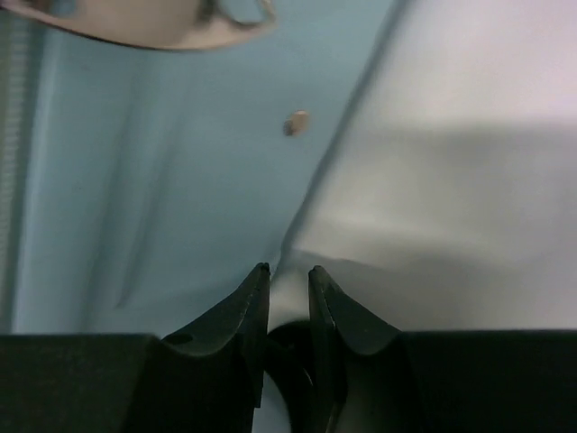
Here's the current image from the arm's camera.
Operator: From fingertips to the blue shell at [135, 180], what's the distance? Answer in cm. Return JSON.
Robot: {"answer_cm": 7.0}
